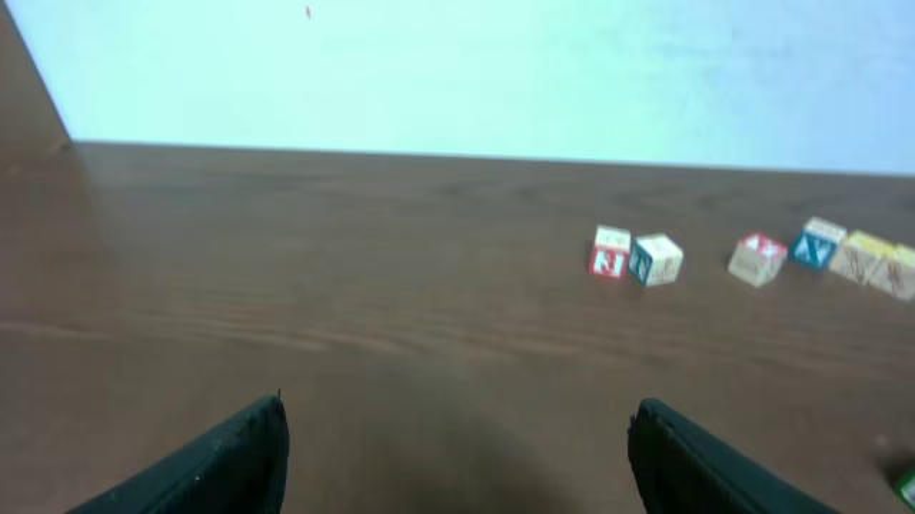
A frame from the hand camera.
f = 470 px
Compared with the fingertips, the bug-marked block at [761, 254] sits off to the side by 258 mm right.
For the fingertips to be even with the bug-marked block at [761, 254], the arm must advance 286 mm.
